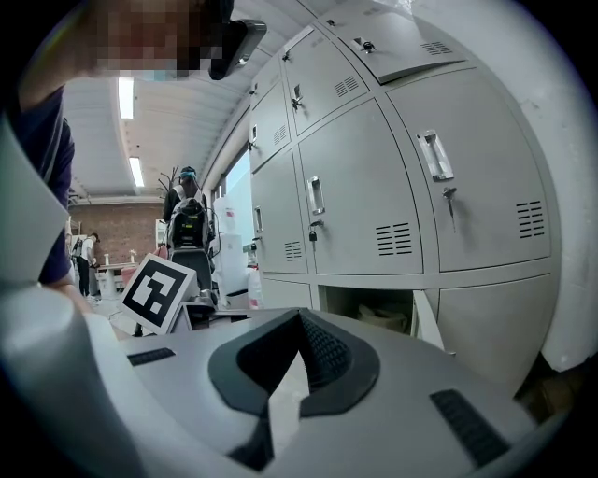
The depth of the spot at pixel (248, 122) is 1670 millimetres.
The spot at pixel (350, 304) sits 536 millimetres from the camera.
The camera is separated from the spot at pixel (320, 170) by 354 millimetres.
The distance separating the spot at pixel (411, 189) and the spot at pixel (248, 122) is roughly 2381 millimetres.
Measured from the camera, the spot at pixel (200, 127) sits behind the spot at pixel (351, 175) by 1395 millimetres.
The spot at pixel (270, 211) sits 504 millimetres from the camera.
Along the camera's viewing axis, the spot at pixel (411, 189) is 217 millimetres out.
